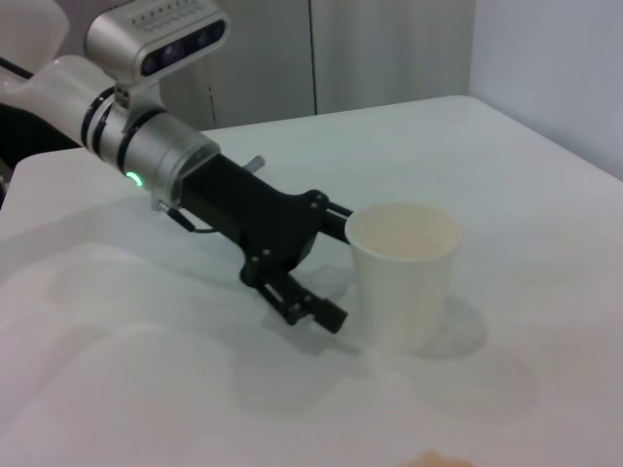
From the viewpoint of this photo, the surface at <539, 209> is 553 mm away.
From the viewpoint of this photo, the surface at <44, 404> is 363 mm away.
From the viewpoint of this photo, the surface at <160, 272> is 480 mm away.
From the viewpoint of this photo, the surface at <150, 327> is 422 mm away.
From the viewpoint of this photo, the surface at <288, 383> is 371 mm away.
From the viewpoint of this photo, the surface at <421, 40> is 1041 mm away.
